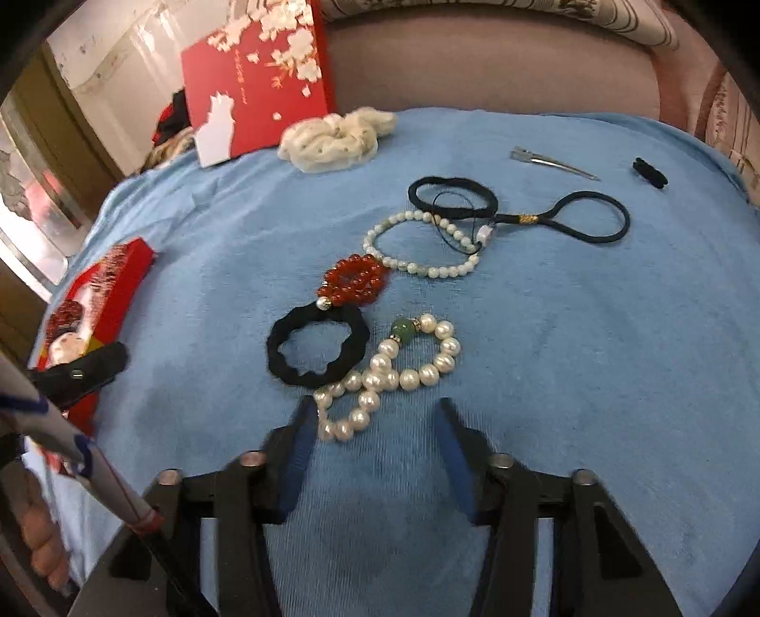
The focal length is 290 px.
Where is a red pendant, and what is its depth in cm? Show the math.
Position in the image: (357, 279)
Edge pixels: (337, 306), (371, 255)
Apparent size = sqrt((371 - 337)^2 + (306 - 255)^2) = 61 px
Actual size ≈ 3.5 cm
Distance = focal length * actual size / apparent size = 290 * 3.5 / 61 = 16.6 cm
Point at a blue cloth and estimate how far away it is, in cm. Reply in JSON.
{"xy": [616, 360], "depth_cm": 10.9}
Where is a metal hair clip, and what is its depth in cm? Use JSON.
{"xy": [523, 155], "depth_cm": 20.3}
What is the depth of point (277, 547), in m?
0.101
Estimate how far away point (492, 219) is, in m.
0.161
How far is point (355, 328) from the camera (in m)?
0.144
